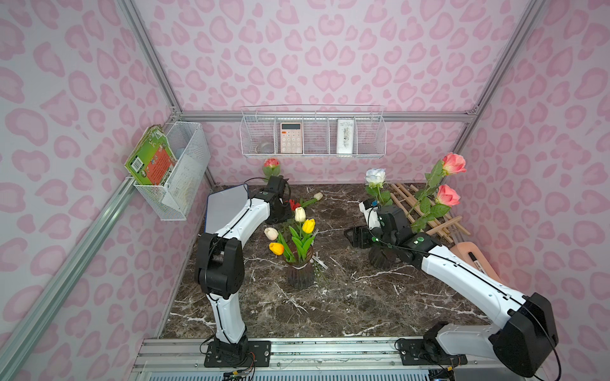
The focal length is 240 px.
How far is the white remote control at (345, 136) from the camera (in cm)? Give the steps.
True size ≈ 13.5 cm
Edges: (345, 119), (345, 154)
Size in the image = 154 − 119 = 35 px
Depth = focal length × true size / size in the image = 240 × 13.5 / 35 = 92.6 cm
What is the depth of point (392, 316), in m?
0.825
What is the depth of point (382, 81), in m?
0.891
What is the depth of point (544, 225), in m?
0.724
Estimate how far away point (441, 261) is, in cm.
52.0
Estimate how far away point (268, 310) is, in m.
0.836
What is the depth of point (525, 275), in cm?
78.3
